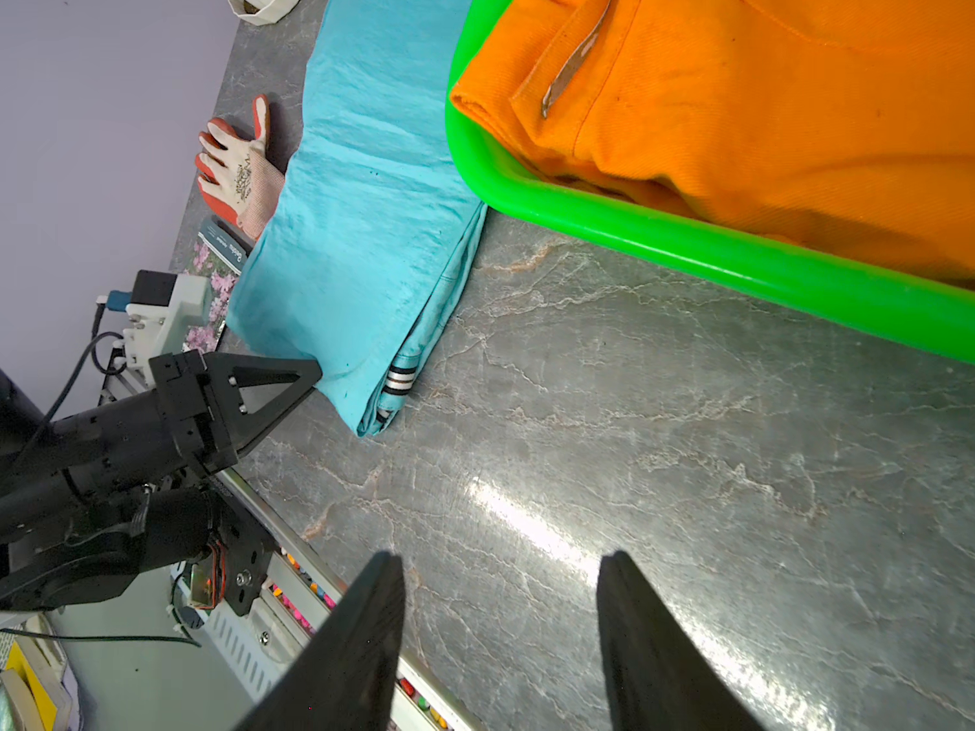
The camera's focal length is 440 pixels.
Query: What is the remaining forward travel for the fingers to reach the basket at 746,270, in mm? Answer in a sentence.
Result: The forward distance from the fingertips along the approach axis to the basket at 746,270 is 80 mm.
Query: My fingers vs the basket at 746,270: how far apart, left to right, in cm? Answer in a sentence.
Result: Relative to the jaws, the side-to-side position of the basket at 746,270 is 8.6 cm to the right.
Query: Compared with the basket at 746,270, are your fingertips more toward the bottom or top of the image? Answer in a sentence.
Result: The fingertips are closer to the bottom edge than the basket at 746,270.
